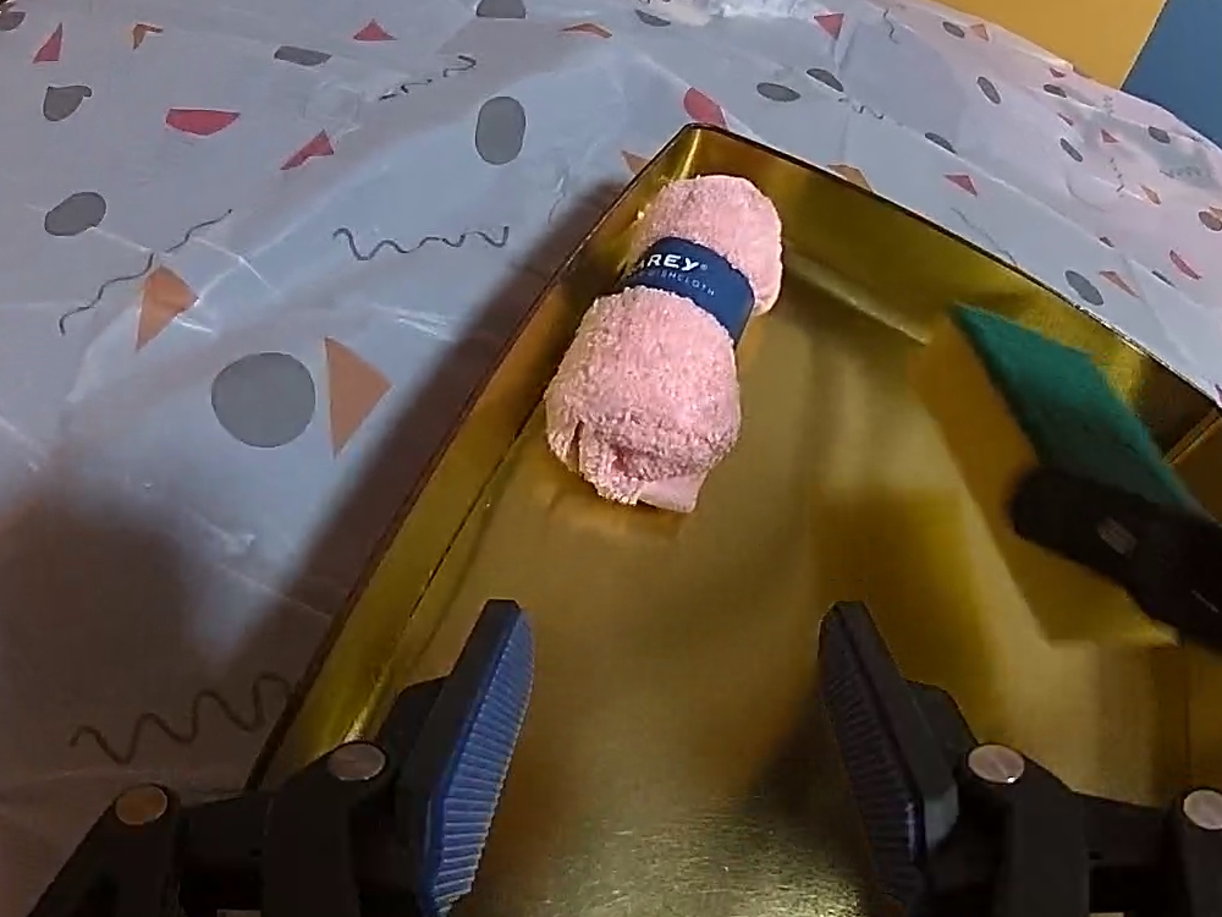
Q: Width of the pink towel roll greater than 4 inches? Write 1 for yes and 0 for no.
A: 0
Q: How far away does the pink towel roll sit from the point where this was shot? Use inches. A rough figure will do. Answer in a sentence.
A: The pink towel roll sits 8 inches from the camera.
